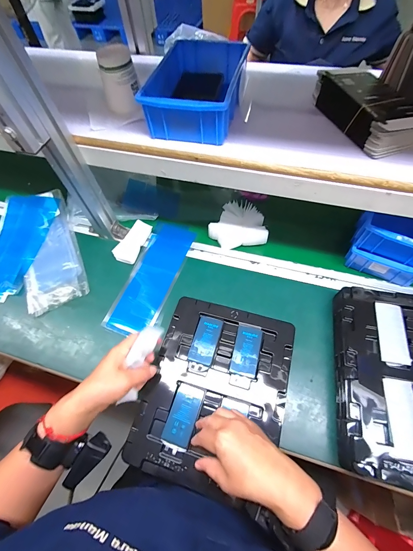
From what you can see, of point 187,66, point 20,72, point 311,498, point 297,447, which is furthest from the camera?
point 187,66

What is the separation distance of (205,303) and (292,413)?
0.761ft

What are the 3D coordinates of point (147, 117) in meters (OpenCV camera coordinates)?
(-0.086, -0.232, 0.386)

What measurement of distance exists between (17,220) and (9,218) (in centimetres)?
2.3

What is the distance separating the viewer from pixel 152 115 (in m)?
0.383

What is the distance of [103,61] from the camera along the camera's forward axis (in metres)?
0.409

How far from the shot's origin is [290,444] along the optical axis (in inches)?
15.83

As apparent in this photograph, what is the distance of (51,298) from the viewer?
534 millimetres

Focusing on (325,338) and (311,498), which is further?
(325,338)

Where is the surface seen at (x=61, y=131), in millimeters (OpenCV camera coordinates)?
(-229, -227, 413)

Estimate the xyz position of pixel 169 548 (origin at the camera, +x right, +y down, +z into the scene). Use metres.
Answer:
(-0.032, 0.236, 0.227)

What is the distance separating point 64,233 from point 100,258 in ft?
0.373

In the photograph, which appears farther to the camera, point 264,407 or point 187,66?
point 187,66

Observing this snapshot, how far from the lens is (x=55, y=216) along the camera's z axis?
2.068ft

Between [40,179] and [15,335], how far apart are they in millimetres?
773

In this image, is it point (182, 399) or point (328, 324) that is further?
point (328, 324)

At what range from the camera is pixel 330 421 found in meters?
0.415

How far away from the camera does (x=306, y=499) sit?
0.283 m

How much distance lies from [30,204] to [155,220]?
316mm

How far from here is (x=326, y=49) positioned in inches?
32.87

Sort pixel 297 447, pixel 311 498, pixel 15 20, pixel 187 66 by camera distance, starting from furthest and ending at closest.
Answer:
pixel 15 20 → pixel 187 66 → pixel 297 447 → pixel 311 498

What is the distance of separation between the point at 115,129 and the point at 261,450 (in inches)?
20.12

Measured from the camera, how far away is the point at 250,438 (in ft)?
1.043
